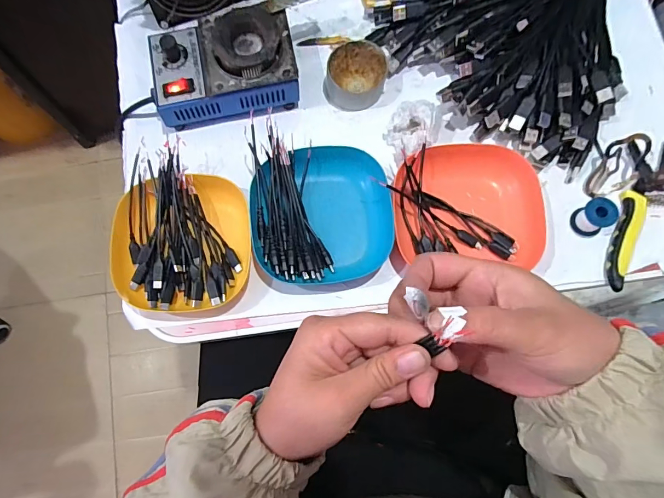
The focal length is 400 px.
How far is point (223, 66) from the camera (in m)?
0.400
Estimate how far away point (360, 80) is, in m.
0.427
